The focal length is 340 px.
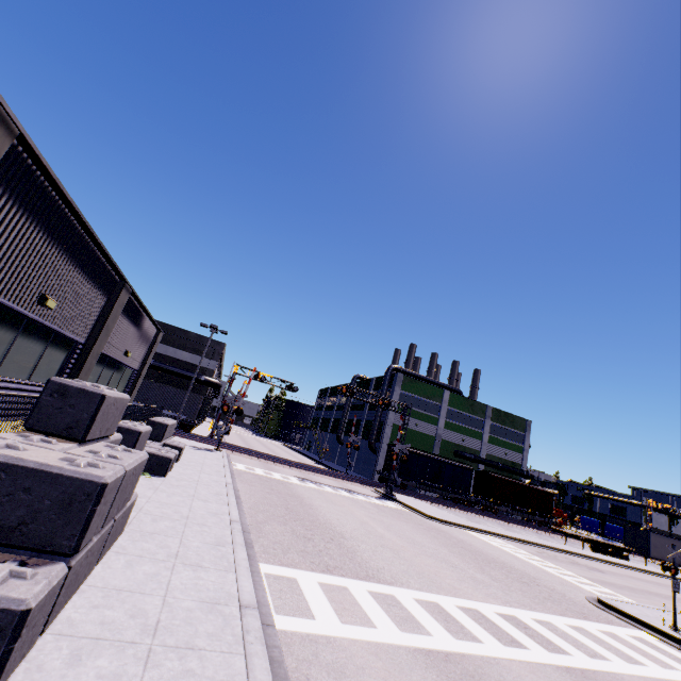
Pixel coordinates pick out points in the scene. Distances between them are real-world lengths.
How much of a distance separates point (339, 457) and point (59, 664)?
2247 inches

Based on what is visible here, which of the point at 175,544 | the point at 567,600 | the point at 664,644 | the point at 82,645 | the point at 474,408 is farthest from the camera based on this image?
the point at 474,408

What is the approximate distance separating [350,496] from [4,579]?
24694 mm

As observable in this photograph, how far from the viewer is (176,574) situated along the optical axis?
6426 mm

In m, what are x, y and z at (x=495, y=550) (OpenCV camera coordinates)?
(9.28, 12.59, 20.41)

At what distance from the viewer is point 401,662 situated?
20.2 ft

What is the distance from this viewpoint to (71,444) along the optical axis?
5930 millimetres

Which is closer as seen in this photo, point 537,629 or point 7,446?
point 7,446

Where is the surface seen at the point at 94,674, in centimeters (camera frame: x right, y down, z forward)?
(-272, 369, 376)

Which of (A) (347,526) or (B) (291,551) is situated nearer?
(B) (291,551)

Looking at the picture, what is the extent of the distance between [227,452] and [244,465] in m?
5.15

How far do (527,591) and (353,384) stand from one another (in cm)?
4833

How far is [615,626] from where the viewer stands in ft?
39.7

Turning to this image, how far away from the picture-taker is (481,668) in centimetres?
671

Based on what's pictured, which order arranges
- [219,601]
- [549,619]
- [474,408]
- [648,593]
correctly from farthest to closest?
[474,408]
[648,593]
[549,619]
[219,601]

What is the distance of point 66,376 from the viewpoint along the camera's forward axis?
10.8m

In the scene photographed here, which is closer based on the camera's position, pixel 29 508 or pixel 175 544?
pixel 29 508

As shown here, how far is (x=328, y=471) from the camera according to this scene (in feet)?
126

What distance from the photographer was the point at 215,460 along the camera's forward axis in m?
22.7

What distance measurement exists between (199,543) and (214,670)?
14.2 ft

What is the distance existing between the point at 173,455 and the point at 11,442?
1069 cm

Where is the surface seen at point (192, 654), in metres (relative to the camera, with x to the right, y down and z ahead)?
(-1.95, 4.13, 4.47)

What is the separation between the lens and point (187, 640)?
4.73 m
